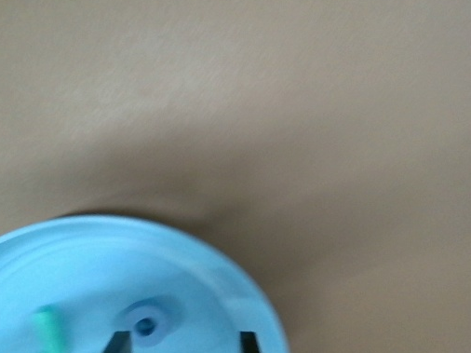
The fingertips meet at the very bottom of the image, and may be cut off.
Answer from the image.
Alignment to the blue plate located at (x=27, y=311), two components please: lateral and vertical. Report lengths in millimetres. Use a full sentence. Move 86mm left and 7mm up to align with the blue plate.
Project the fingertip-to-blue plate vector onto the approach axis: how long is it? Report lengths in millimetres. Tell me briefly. 28mm from the fingertips.
